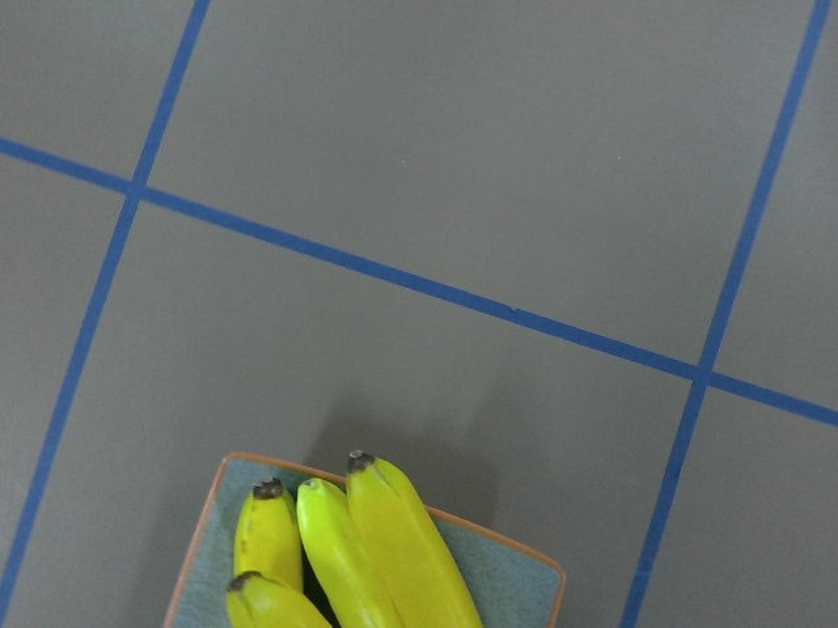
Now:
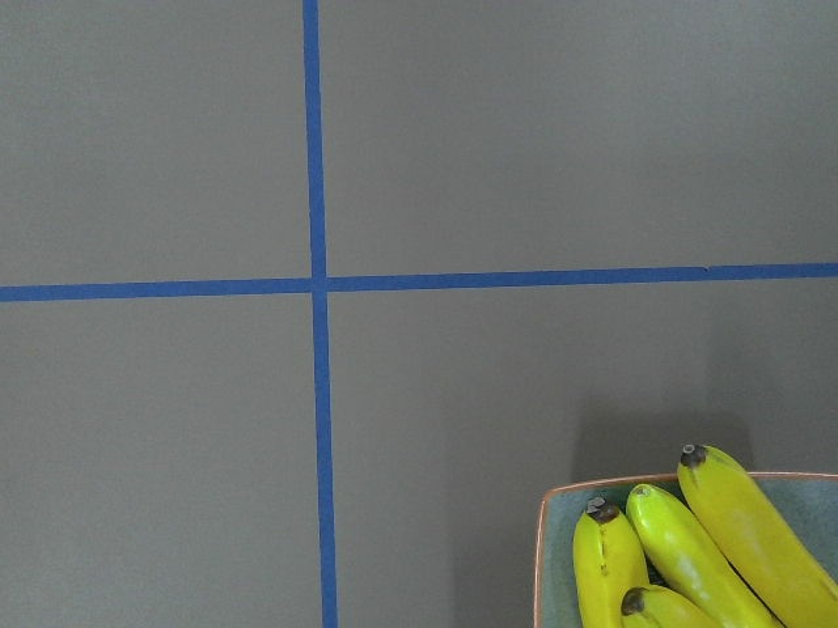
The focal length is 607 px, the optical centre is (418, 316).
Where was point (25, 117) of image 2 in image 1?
out of view
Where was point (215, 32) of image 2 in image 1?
[110, 27]
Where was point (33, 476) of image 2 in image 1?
out of view
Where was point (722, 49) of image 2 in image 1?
[577, 115]
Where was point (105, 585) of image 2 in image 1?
out of view
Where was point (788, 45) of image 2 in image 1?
[645, 121]
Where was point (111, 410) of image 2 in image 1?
out of view
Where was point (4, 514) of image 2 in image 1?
out of view
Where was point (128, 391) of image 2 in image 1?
out of view
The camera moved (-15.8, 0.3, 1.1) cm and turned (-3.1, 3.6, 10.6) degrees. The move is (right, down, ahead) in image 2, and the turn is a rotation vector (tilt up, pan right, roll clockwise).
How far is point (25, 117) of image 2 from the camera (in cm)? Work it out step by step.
In image 1: out of view, so can't triangulate
Depth ≈ 40.7 cm
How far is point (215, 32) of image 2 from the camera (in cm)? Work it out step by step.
In image 1: (110, 27)
Lens distortion: small
Corrected for the turn = (110, 27) rotated by (3.1, -3.6, -10.6) degrees = (-3, 44)
Disparity in x = -3 - 215 = -218 px
Pixels from centre = -3 - 418 = -421 px
Depth = (focal length · move right - pixels from centre · move ahead) / disparity = (607 · (-15.8) - (-421) · 1.1) / (-218) = (-9590.6 - (-463.1)) / (-218) = -9127.5 / (-218) = 41.9 cm
